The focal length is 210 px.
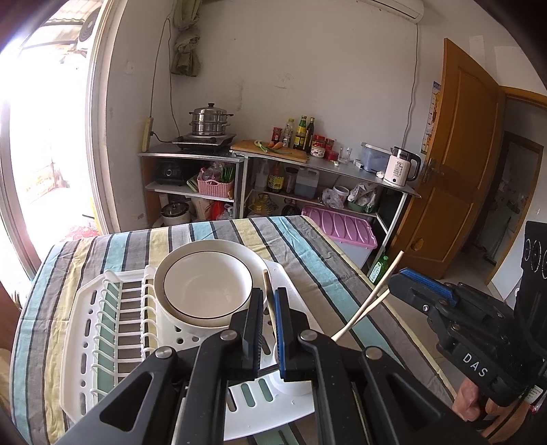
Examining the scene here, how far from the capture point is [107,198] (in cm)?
100.0

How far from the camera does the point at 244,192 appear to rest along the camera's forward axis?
1.263 metres

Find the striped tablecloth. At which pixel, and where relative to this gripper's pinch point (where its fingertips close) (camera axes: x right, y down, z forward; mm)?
(307,246), offset (85, -19, 352)

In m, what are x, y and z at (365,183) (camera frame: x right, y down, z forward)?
(0.641, -0.376, 1.287)

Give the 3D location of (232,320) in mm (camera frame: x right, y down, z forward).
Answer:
(-18, 38, 93)

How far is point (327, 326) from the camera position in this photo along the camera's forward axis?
12.18 inches

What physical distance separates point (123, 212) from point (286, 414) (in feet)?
4.683

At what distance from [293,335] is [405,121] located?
1794mm

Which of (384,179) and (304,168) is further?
(304,168)

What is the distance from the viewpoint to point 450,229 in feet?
4.091

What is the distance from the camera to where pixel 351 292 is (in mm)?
376

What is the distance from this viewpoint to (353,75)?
3.559 ft

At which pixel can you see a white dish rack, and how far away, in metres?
(102, 328), 0.214 metres

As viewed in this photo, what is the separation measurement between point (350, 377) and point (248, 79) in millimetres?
1688

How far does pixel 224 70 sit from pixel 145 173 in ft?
3.169

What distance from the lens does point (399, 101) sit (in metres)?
1.111

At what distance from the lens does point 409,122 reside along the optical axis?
1.187 metres

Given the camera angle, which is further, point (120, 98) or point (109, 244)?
point (120, 98)

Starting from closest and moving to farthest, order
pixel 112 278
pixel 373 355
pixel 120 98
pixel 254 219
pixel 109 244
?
pixel 373 355, pixel 112 278, pixel 109 244, pixel 254 219, pixel 120 98
